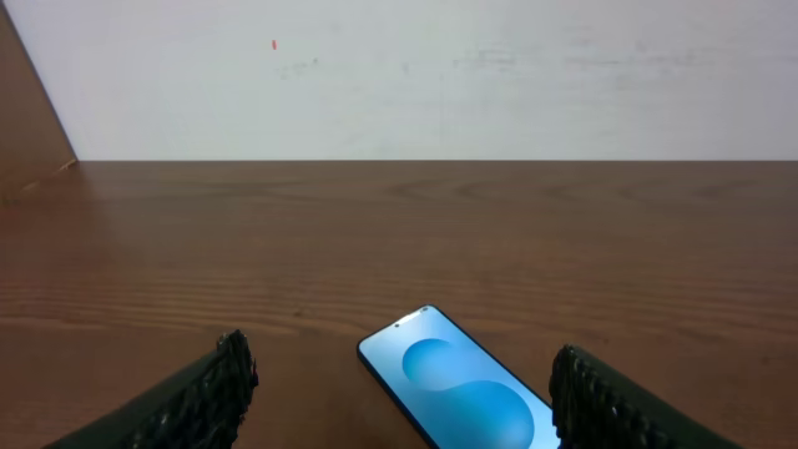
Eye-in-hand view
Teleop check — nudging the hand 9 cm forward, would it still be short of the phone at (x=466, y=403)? yes
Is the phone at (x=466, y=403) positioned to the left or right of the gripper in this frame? right
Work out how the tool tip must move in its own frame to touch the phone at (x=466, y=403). 4.2 cm to the right / 14.6 cm down / 11.2 cm forward
